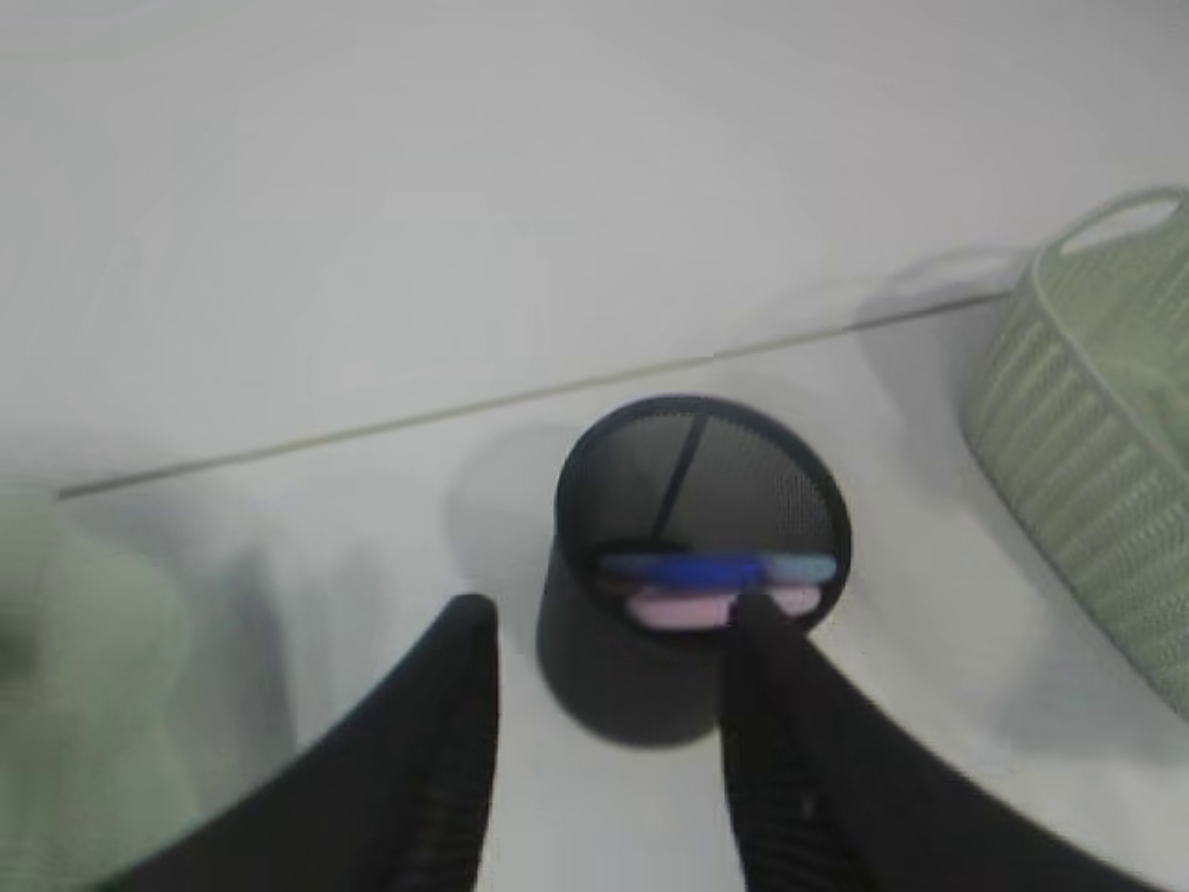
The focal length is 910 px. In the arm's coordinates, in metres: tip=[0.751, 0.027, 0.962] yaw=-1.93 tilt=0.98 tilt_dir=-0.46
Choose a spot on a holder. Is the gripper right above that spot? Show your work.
Holder: pixel (705, 539)
Spot straight below the gripper: (504, 887)
Offset right in the image ≈ 0.058 m
Offset up in the image ≈ 0.101 m
Image right, in the arm's axes = (cos(yaw), sin(yaw)) = (cos(-1.93), sin(-1.93)) = (-0.352, -0.936)
Image up, in the arm's axes = (-sin(yaw), cos(yaw)) = (0.936, -0.352)
Move = offset right * image right + offset up * image up = 0.058 * (-0.352, -0.936) + 0.101 * (0.936, -0.352) = (0.074, -0.090) m
Goal = tip + move = (0.751, 0.027) + (0.074, -0.090) = (0.825, -0.063) m
Length of the move = sqrt(0.074^2 + (-0.090)^2) = 0.117 m
Lined up (within 0.02 m)? 0.117 >= 0.02, so no
